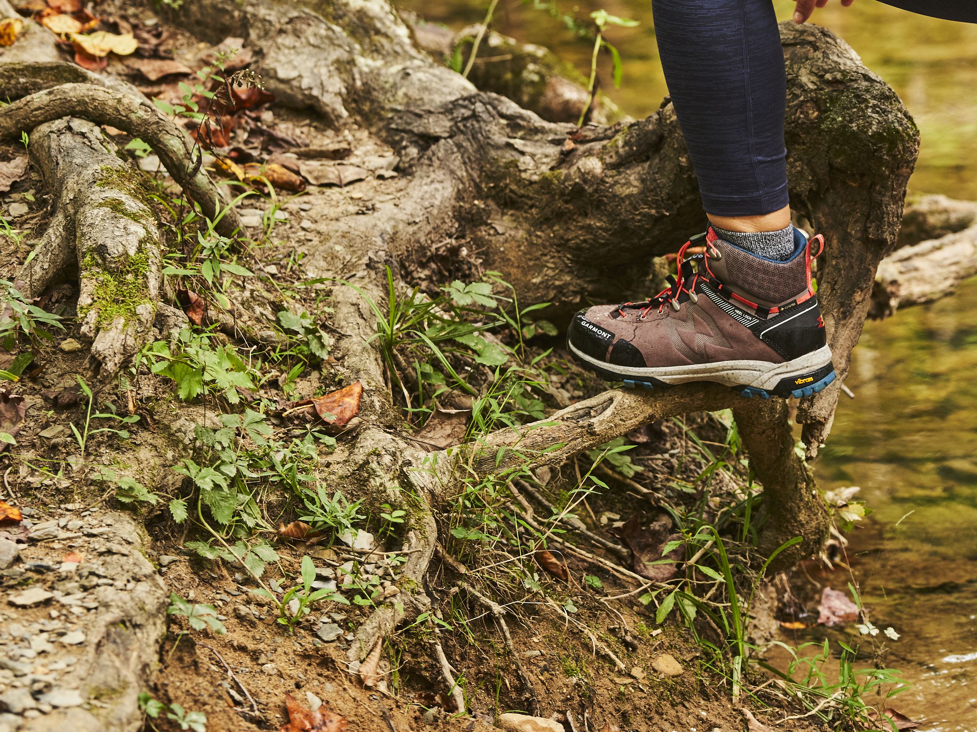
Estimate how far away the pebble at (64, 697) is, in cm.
276.2
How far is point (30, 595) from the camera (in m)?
2.834
